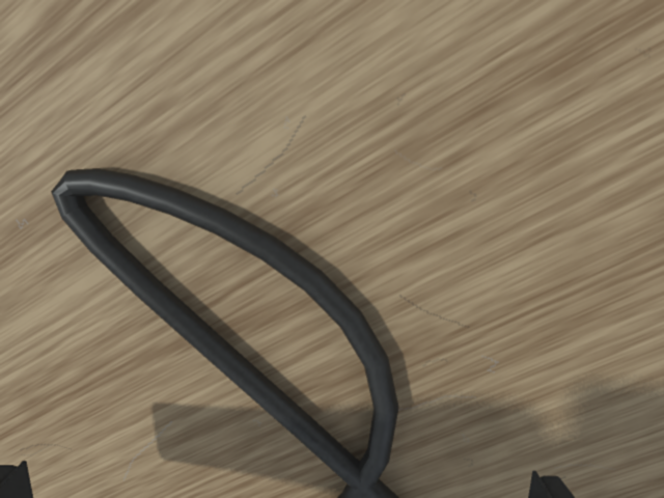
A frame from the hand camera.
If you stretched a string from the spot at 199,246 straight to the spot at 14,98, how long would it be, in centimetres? Close to 4.9 cm.
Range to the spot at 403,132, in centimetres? Estimated at 8.3 cm.
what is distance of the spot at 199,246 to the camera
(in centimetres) Depth: 9.5 cm.
